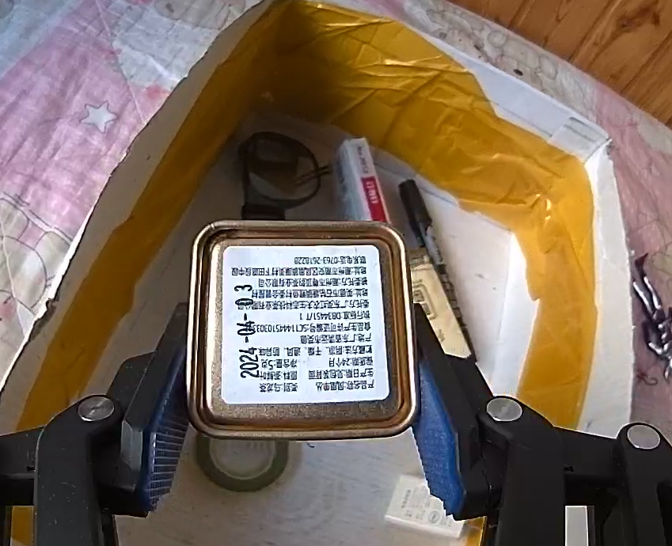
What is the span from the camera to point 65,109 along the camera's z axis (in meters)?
0.292

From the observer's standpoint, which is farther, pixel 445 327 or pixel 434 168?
pixel 434 168

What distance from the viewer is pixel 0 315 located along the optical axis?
8.98 inches

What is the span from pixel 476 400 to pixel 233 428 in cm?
4.7

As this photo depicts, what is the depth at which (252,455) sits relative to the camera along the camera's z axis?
0.786 feet

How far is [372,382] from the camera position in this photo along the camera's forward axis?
0.099 metres

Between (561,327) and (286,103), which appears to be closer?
(561,327)

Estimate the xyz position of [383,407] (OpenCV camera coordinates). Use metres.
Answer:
(0.010, 0.028, 0.098)

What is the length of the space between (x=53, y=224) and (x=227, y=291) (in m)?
0.221

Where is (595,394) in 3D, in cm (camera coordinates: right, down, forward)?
(12.2, 6.1, 20.3)

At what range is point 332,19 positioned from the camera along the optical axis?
0.252 metres

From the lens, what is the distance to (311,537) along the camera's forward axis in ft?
0.772

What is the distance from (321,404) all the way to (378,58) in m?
0.232

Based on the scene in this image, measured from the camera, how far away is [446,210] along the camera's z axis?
1.153ft

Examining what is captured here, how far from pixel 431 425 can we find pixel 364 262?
0.122ft

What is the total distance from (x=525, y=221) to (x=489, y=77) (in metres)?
0.122

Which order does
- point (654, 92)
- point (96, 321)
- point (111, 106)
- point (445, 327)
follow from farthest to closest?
point (654, 92) > point (111, 106) > point (445, 327) > point (96, 321)

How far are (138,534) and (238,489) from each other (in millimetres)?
58

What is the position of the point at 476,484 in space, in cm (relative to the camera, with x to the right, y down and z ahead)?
(2.3, 3.5, 7.3)

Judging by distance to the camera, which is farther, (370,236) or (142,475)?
(370,236)

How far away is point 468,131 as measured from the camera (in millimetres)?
297

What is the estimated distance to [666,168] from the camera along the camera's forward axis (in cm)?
48.7

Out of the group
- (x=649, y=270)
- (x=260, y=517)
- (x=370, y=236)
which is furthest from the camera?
(x=649, y=270)
